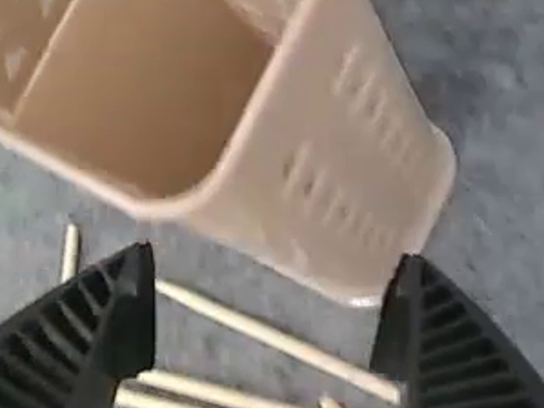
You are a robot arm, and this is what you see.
Depth reading at the basket seen at [142, 51]?
~27.5 centimetres
How far does the spot at pixel [199, 301] lie from the point of view of this shot?
~32.3 centimetres
How far apart, point to point, are the spot at pixel [75, 299] and the spot at pixel [366, 195]?
~14.2 centimetres
From where this photo was taken, how far away is the spot at pixel [168, 385]?
~31.9 centimetres
For this image, determine the depth of the spot at pixel [75, 299].
~11.3 centimetres
How far away does the spot at pixel [111, 122] sit from the point where this was shot?
~27.8 centimetres
What's the range from the camera to the spot at pixel [230, 190]?
~17.9 centimetres
Kindly provide the distance between the spot at pixel [199, 301] and the basket seen at [142, 51].
~10.3 centimetres
